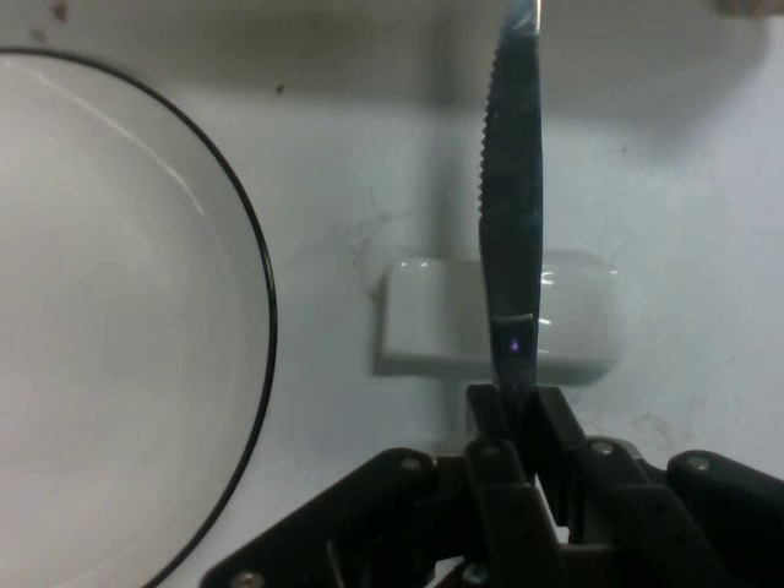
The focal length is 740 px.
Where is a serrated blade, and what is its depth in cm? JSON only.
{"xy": [510, 223], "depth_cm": 17.8}
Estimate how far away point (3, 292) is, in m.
0.253
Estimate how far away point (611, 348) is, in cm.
23.1
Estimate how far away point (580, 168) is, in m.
0.256
